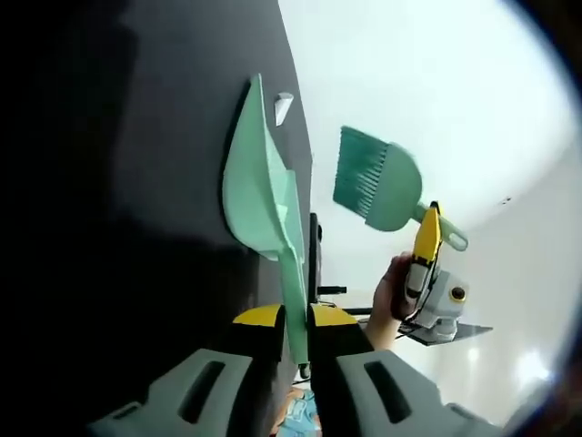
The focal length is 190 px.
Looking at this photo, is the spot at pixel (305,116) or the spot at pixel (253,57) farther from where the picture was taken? the spot at pixel (305,116)
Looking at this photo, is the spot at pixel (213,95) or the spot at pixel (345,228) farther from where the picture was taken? the spot at pixel (345,228)
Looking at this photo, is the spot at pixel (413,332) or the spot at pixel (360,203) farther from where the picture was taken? the spot at pixel (413,332)
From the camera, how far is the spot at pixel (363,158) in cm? 20.2 centimetres
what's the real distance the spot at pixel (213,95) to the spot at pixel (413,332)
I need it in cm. 84.7 centimetres
